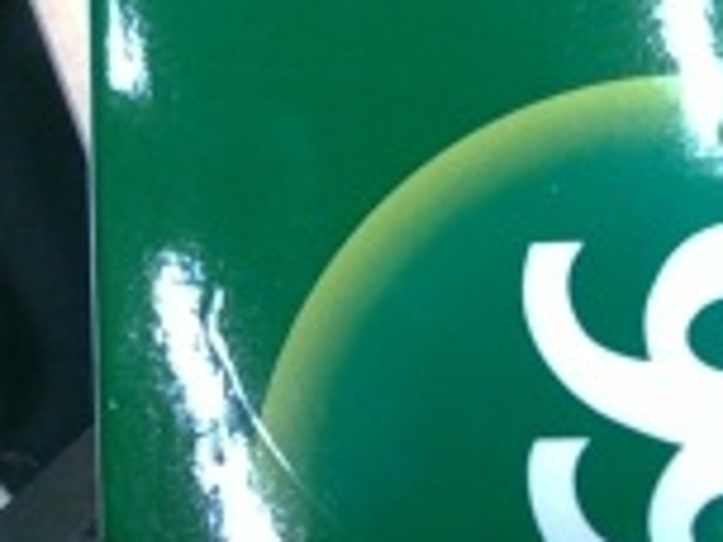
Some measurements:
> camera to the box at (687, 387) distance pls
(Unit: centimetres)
5.8cm.
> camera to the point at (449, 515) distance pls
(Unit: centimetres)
6.1cm.
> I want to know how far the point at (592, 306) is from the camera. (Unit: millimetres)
60mm.
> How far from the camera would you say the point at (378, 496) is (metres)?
0.063m.
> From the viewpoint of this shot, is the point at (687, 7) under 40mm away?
No.
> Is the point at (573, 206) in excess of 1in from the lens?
Yes.
